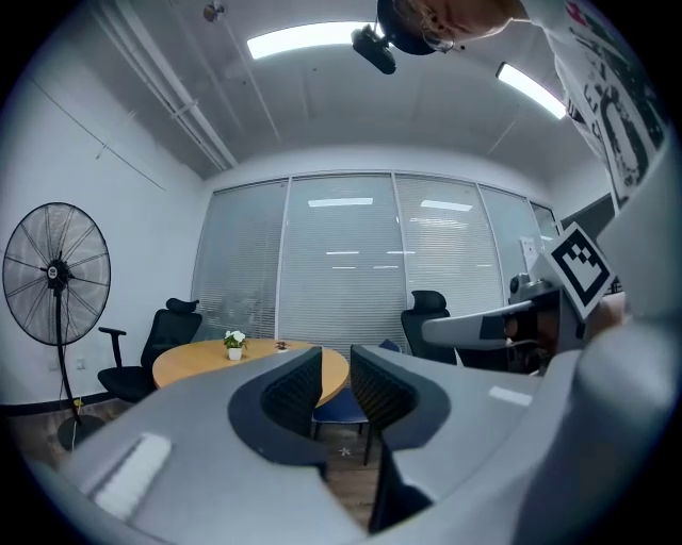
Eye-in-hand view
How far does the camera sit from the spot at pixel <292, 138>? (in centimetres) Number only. 173.9
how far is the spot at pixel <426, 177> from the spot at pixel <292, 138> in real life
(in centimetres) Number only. 175.5
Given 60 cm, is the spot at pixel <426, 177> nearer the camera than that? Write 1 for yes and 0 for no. 0
